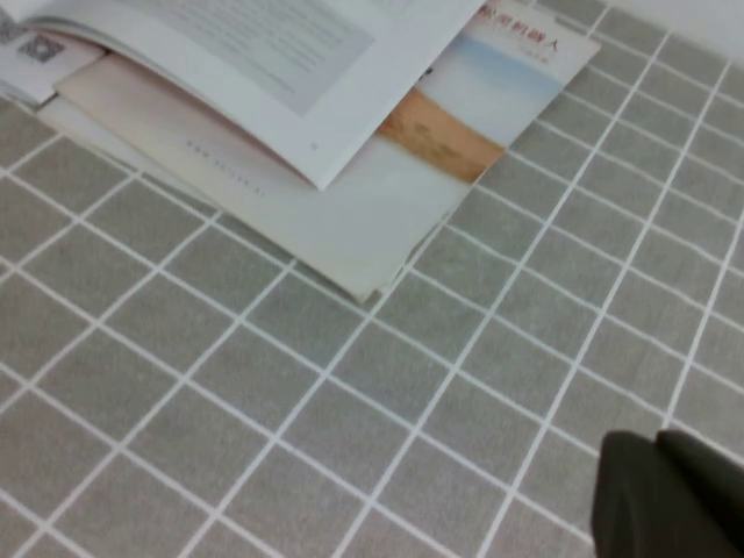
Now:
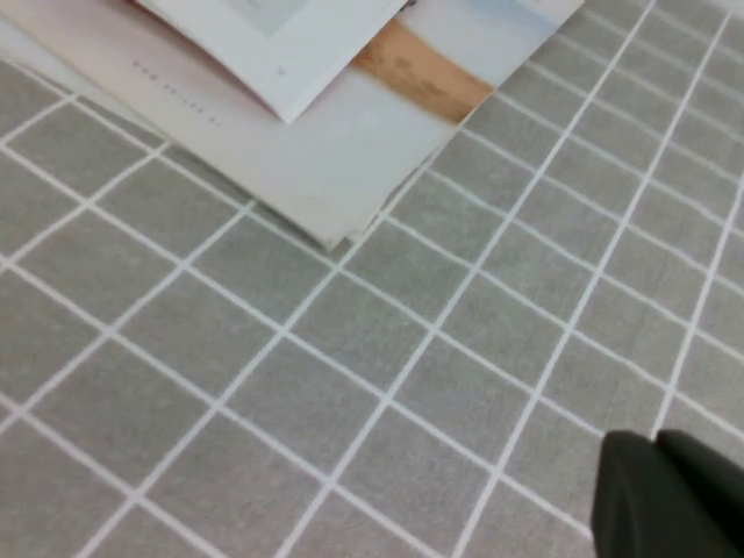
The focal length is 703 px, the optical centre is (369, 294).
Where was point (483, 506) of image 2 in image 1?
[500, 522]
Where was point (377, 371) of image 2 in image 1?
[406, 406]
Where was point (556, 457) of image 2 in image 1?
[564, 478]
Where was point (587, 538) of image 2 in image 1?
[590, 545]
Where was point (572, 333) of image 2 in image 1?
[578, 368]
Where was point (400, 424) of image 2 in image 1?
[428, 452]
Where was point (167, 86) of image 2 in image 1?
[222, 163]
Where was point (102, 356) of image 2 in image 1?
[180, 400]
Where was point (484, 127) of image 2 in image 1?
[496, 183]
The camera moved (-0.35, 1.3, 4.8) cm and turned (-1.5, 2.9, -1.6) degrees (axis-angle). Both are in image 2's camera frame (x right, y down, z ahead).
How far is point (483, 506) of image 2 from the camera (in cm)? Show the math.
Same point in image 1: (500, 522)
Lens distortion: small
With the camera's turn undone = (500, 522) rotated by (1.5, -2.9, 1.6) degrees = (457, 503)
Shift in x = 457 - 483 = -26 px
Pixels from centre = 457 - 369 = 88 px
Depth = (focal length × move right - pixels from centre × move ahead) / shift = (703 × (-0.35) - 88 × 4.8) / (-26) = (-246.05 - 422.4) / (-26) = -668.45 / (-26) = 25.7 cm
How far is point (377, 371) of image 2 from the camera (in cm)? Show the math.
Same point in image 1: (406, 406)
Lens distortion: small
With the camera's turn undone = (406, 406) rotated by (1.5, -2.9, 1.6) degrees = (367, 388)
Shift in y = 388 - 371 = 17 px
Pixels from centre = 388 - 294 = 94 px
Depth = (focal length × move down - pixels from centre × move ahead) / shift = (703 × 1.3 - 94 × 4.8) / 17 = (913.9 - 451.2) / 17 = 462.7 / 17 = 27.2 cm
